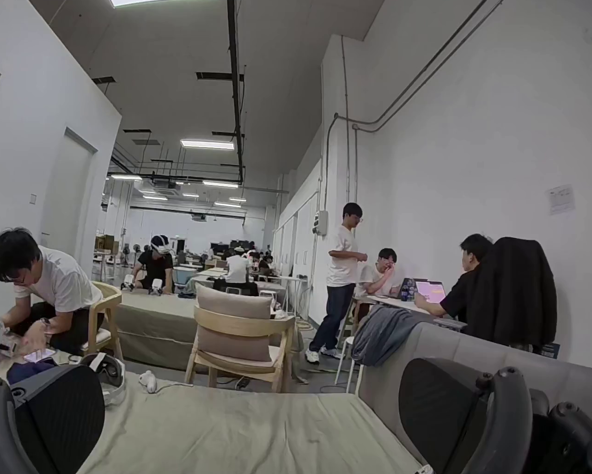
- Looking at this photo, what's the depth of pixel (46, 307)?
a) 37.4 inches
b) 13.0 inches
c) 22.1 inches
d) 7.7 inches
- a) 37.4 inches
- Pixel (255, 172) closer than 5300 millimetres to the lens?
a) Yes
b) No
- b) No
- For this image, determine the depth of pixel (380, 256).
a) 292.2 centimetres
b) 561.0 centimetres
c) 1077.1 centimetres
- a) 292.2 centimetres
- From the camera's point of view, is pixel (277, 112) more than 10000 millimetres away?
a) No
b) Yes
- a) No
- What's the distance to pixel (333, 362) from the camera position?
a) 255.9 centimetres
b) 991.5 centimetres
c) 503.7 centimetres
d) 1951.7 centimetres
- a) 255.9 centimetres
